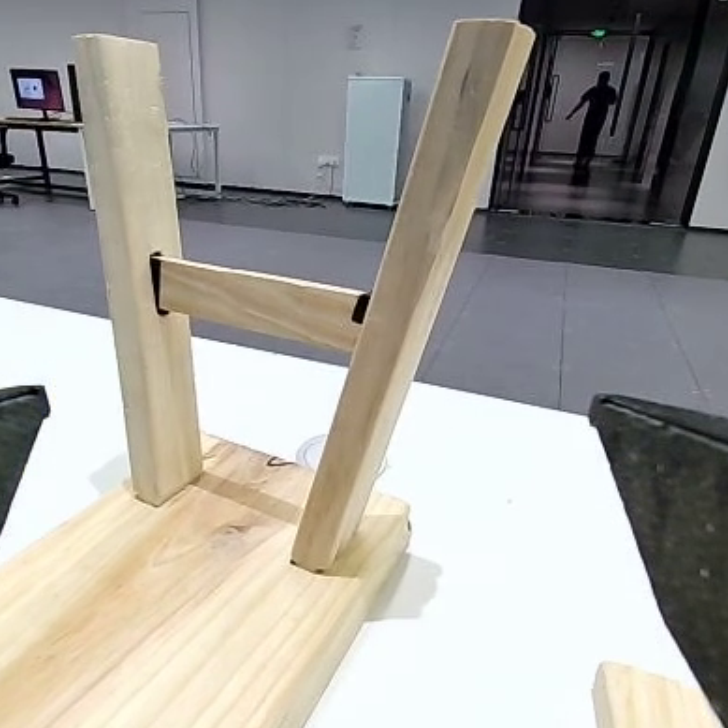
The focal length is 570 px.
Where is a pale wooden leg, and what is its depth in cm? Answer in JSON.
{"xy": [489, 49], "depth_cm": 16.8}
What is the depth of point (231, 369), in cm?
48.7
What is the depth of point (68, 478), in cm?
33.7
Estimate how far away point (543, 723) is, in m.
0.211
